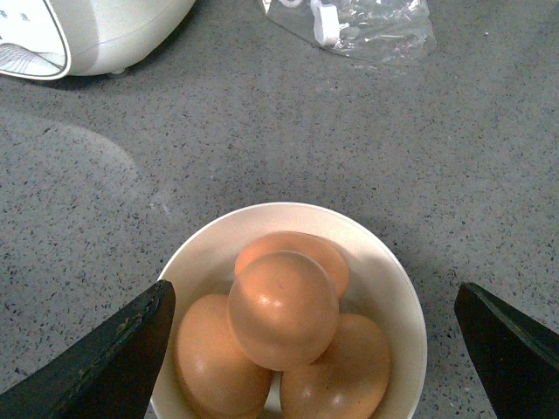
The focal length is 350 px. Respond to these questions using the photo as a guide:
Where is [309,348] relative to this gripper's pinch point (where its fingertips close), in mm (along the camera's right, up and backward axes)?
(2, -22, -14)

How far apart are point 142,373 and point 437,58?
1.125 feet

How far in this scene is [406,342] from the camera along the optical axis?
14.6 centimetres

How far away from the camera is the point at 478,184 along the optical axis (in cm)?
23.9

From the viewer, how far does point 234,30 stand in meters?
0.335

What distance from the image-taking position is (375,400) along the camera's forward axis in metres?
0.136

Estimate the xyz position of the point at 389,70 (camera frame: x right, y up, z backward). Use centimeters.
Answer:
(9.6, 12.7, -30.6)

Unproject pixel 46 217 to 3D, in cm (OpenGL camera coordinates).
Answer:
(-15.1, -0.2, -22.3)

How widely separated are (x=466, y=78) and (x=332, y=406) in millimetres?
292

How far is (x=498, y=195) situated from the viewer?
0.767 ft

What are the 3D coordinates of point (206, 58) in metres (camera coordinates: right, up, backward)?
(-0.066, 0.140, -0.311)

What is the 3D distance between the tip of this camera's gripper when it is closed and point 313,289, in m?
0.015

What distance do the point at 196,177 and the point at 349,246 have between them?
4.79 inches

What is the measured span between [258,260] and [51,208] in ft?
0.585

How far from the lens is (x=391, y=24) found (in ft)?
0.990

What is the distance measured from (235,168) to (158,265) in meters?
0.084

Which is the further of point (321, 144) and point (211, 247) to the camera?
point (321, 144)

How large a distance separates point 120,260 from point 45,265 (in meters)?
0.044

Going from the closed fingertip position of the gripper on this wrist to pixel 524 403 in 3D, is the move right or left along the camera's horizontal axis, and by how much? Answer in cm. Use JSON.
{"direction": "right", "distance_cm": 4.5}

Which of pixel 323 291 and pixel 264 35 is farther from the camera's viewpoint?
pixel 264 35

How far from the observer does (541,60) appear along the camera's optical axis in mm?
315

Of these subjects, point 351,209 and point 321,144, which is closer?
point 351,209

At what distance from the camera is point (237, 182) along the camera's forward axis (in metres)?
0.237

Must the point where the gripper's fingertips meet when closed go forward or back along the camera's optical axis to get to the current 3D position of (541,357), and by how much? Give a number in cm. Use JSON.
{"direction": "back", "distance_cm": 3.1}

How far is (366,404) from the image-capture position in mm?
133

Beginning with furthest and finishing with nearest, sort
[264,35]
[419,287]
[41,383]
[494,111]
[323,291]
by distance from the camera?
[264,35], [494,111], [419,287], [323,291], [41,383]

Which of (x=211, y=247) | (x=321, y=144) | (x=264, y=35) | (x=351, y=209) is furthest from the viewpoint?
(x=264, y=35)
